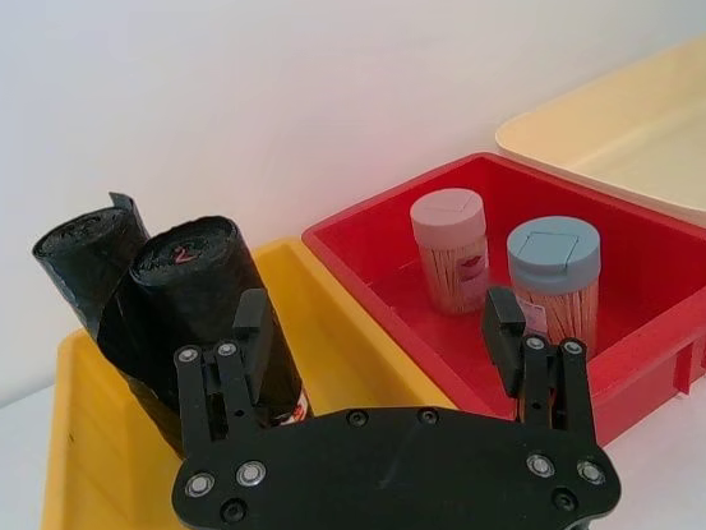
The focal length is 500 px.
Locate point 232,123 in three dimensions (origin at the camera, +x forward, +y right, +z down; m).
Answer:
(0.421, -0.100, -0.118)

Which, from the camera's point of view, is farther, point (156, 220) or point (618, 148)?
point (618, 148)

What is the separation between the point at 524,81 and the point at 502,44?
2.02 inches

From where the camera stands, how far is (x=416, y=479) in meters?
0.102

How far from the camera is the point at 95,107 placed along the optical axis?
37.6 centimetres

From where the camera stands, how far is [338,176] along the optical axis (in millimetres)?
483

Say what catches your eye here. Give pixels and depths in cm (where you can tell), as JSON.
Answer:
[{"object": "bag", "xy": [207, 302]}, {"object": "plain roll", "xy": [84, 268], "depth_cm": 23.3}]

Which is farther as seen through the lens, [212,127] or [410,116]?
[410,116]

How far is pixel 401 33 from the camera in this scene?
452mm

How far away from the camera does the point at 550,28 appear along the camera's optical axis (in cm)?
51.7

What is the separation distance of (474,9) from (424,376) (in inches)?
14.98

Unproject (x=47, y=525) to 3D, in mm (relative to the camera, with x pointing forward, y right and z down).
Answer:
(237, -141, 120)

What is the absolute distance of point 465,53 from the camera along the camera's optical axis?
487mm

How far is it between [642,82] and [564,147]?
124 mm

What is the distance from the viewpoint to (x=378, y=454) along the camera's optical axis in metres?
0.108

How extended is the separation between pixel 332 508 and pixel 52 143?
14.83 inches

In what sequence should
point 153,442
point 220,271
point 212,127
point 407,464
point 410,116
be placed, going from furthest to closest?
1. point 410,116
2. point 212,127
3. point 153,442
4. point 220,271
5. point 407,464

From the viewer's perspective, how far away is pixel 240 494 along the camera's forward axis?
10.1 centimetres
